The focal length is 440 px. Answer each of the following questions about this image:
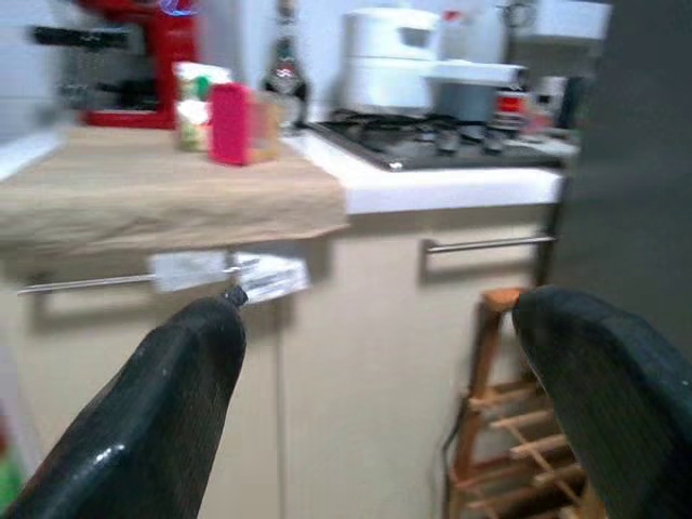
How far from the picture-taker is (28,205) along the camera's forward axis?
0.38 m

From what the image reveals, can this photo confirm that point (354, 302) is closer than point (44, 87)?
Yes

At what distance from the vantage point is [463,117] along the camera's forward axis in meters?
0.90

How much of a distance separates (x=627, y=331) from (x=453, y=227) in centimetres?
49.6

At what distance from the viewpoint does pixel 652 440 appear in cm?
6.1

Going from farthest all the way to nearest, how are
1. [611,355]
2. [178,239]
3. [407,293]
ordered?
1. [407,293]
2. [178,239]
3. [611,355]

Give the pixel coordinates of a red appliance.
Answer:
(155,52)

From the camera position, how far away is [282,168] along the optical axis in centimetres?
52.7

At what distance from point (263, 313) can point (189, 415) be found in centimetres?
45.7

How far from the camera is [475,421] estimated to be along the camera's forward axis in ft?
2.25

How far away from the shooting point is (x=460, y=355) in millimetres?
654

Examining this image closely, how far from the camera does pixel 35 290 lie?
41.7 centimetres

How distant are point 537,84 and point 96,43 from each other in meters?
0.91

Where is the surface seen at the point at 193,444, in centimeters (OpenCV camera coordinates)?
(-2.6, 2.9, 7.2)

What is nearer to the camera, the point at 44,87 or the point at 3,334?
the point at 3,334

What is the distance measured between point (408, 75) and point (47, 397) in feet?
2.31

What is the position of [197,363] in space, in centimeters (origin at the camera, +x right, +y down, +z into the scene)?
(-2.6, 1.6, 7.3)

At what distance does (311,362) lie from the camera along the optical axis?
572mm
